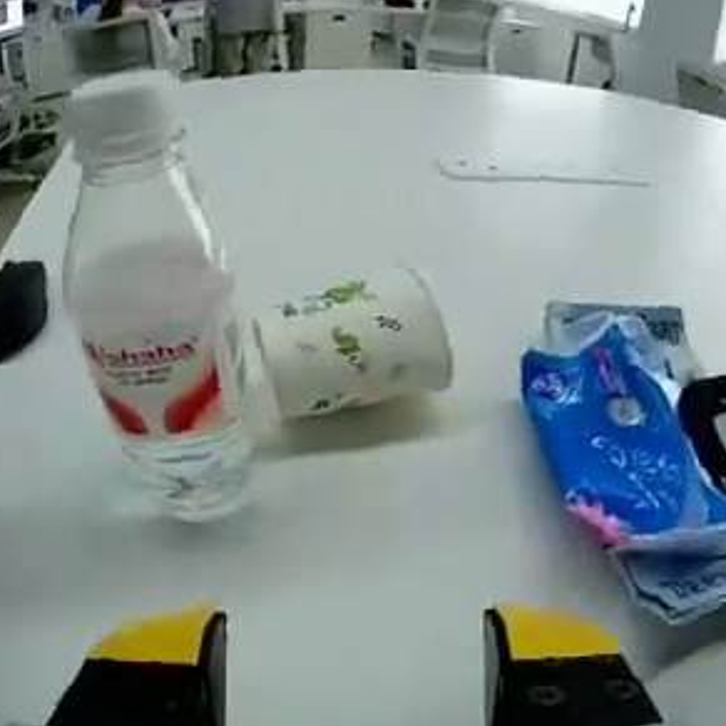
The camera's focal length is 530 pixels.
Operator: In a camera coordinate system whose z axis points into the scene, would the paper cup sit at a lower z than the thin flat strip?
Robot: Yes.
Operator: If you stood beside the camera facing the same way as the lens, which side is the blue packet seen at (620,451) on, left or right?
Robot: Right.
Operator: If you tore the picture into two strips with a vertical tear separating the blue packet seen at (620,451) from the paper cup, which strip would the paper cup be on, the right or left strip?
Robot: Left.
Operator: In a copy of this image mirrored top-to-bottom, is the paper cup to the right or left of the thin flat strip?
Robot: Left.
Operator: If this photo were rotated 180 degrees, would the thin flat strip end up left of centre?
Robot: Yes.
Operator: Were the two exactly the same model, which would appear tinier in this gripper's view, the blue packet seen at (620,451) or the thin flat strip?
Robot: The thin flat strip.
